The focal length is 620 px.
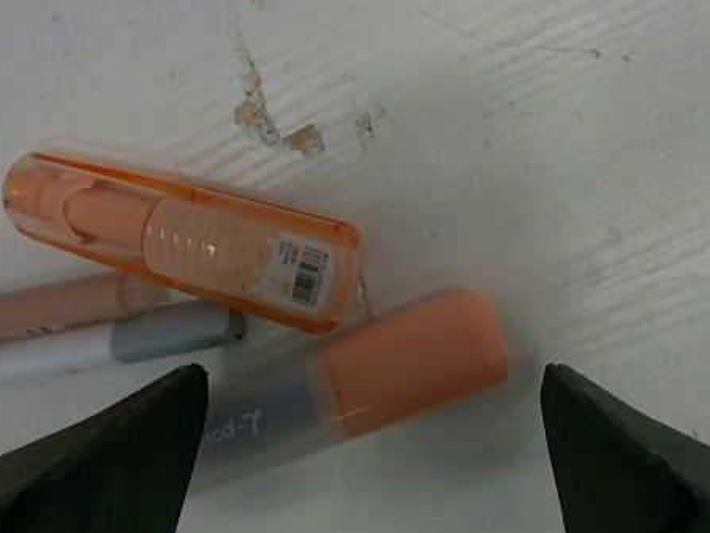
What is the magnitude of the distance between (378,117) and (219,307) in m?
0.06

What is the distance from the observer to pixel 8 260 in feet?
0.54

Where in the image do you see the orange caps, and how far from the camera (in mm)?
(415, 361), 142 mm

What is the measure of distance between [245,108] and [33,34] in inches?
2.06

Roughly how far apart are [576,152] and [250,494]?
0.412ft

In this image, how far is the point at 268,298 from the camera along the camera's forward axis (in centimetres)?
14.5

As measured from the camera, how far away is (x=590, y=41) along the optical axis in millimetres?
135

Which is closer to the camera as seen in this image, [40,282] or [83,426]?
[83,426]

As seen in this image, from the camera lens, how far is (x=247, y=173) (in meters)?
0.15

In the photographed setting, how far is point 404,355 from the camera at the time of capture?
0.466ft

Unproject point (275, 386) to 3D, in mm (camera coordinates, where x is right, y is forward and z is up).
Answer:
(-19, 153, -29)

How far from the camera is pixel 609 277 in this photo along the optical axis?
0.15 metres

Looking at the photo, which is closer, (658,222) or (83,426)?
(83,426)

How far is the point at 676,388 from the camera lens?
15.1cm

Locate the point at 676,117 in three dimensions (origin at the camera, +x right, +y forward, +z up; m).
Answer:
(0.074, 0.136, 0.035)

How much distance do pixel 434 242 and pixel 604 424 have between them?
65 mm

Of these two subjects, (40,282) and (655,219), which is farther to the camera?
(40,282)

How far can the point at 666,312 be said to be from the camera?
0.15 metres
